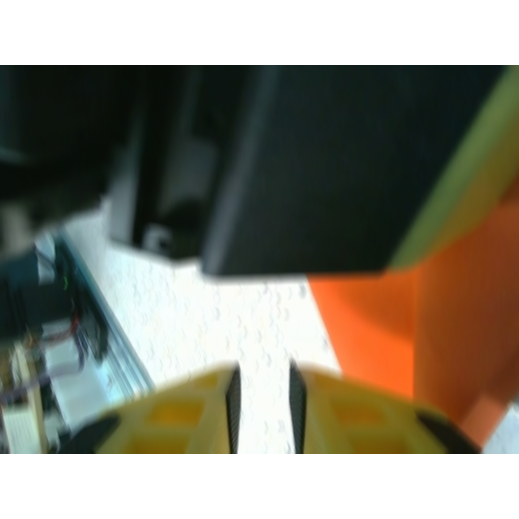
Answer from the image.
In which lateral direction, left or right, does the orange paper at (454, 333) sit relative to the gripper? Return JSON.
{"result": "right"}
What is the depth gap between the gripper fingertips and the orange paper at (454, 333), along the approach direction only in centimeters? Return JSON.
{"result_cm": 0.8}
